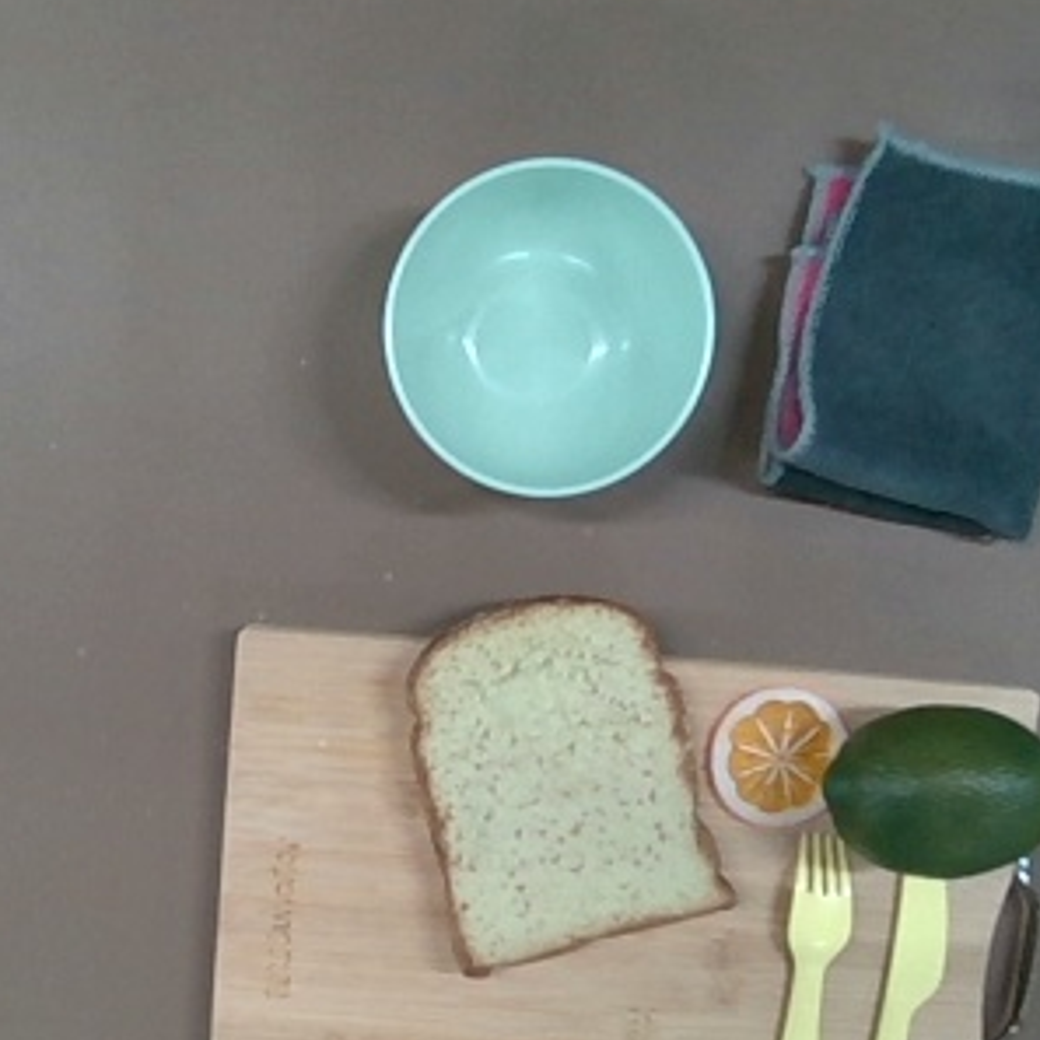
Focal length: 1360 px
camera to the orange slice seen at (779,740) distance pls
Estimated at 55.0 centimeters.
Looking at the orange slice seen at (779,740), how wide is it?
I'd put it at 4.9 centimeters.
